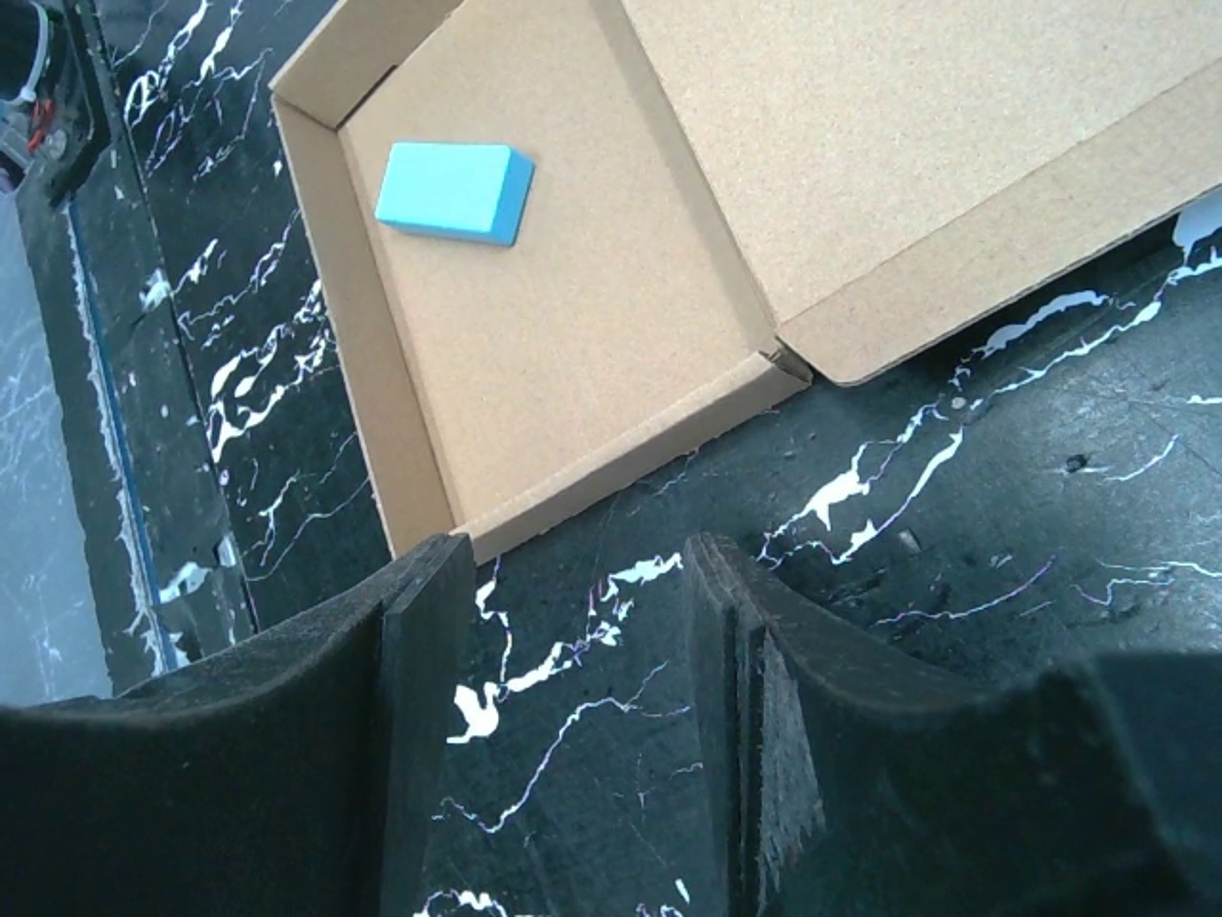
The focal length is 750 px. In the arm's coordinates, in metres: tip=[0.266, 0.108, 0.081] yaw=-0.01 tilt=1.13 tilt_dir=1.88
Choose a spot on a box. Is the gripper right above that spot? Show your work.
Box: at (783, 190)
Spot straight below the gripper: (713, 558)
Offset right in the image ≈ 0.036 m
Offset up in the image ≈ 0.081 m
Image right, in the arm's axes = (cos(yaw), sin(yaw)) = (cos(-0.01), sin(-0.01)) = (1.000, -0.010)
Image up, in the arm's axes = (-sin(yaw), cos(yaw)) = (0.010, 1.000)
Move = offset right * image right + offset up * image up = 0.036 * (1.000, -0.010) + 0.081 * (0.010, 1.000) = (0.037, 0.081) m
Target = tip + move = (0.266, 0.108) + (0.037, 0.081) = (0.303, 0.189) m
Length of the move = sqrt(0.037^2 + 0.081^2) = 0.089 m
Lined up (within 0.02 m)? 0.089 >= 0.02, so no
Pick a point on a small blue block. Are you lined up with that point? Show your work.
Small blue block: at (443, 190)
Spot straight below the gripper: (713, 558)
Offset right in the image ≈ -0.086 m
Offset up in the image ≈ 0.125 m
Image right, in the arm's axes = (cos(yaw), sin(yaw)) = (cos(-0.01), sin(-0.01)) = (1.000, -0.010)
Image up, in the arm's axes = (-sin(yaw), cos(yaw)) = (0.010, 1.000)
Move = offset right * image right + offset up * image up = -0.086 * (1.000, -0.010) + 0.125 * (0.010, 1.000) = (-0.085, 0.126) m
Target = tip + move = (0.266, 0.108) + (-0.085, 0.126) = (0.181, 0.234) m
Length of the move = sqrt((-0.085)^2 + 0.126^2) = 0.152 m
Lined up (within 0.02 m)? 0.152 >= 0.02, so no
